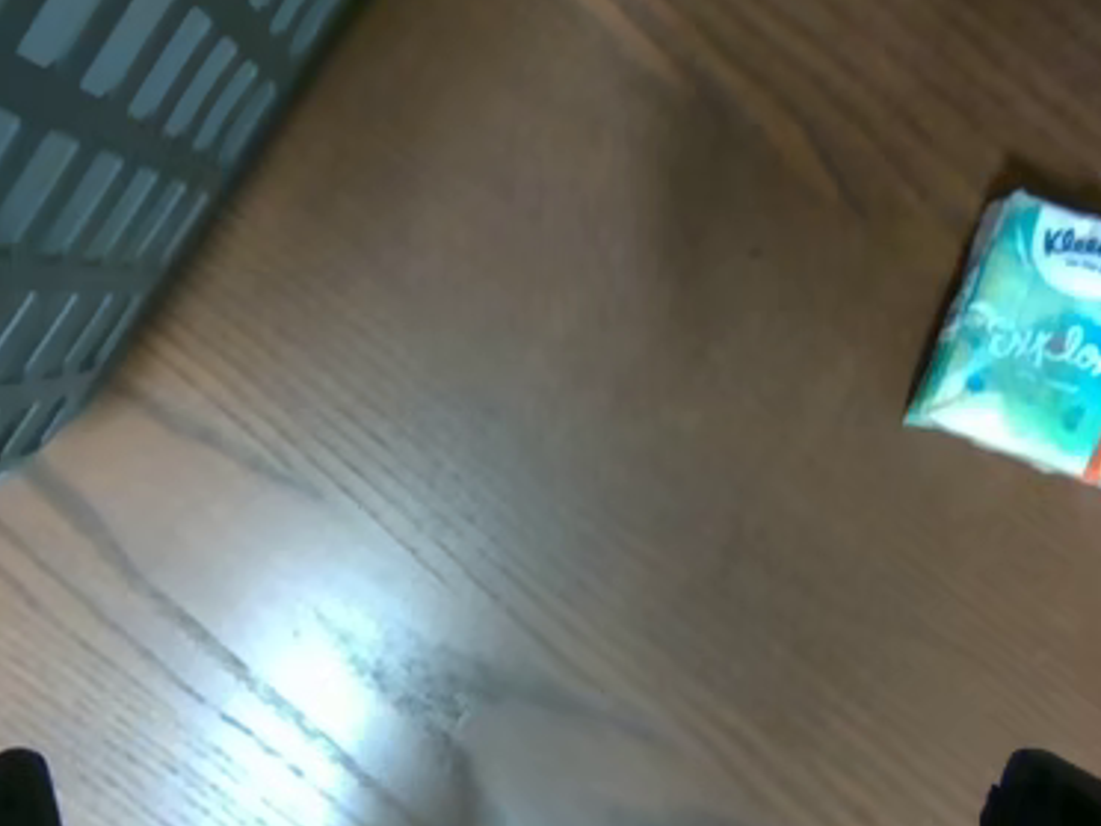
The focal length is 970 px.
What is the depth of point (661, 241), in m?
0.315
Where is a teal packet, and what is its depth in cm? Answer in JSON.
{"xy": [1069, 276], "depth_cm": 28.1}
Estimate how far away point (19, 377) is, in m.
0.255
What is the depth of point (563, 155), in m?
0.313
